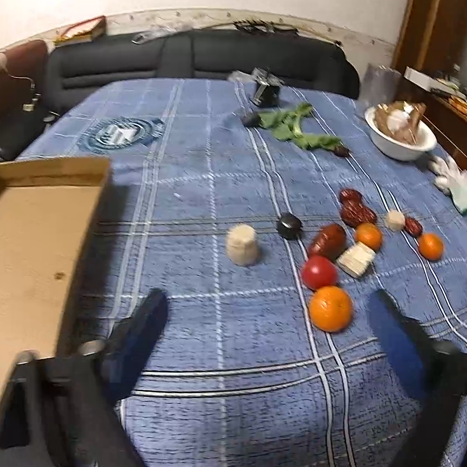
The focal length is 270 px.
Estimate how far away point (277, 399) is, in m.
0.151
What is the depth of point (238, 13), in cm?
117.8
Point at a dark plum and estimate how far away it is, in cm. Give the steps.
Pixel: (289, 226)
Edge pixels: (278, 219), (301, 235)
Span in pixels = √((301 - 278)² + (235 - 219)²) = 28 px
Real span ≈ 2.8 cm
Distance from the camera = focal length · real span / span in pixels = 270 · 2.8 / 28 = 27.0 cm
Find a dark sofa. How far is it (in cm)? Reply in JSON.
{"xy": [200, 58], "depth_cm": 112.5}
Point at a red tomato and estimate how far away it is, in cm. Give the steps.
Pixel: (319, 272)
Edge pixels: (301, 276), (336, 266)
Span in pixels = √((336 - 301)² + (276 - 266)²) = 36 px
Real span ≈ 3.1 cm
Distance from the camera = focal length · real span / span in pixels = 270 · 3.1 / 36 = 23.2 cm
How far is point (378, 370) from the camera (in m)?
0.172
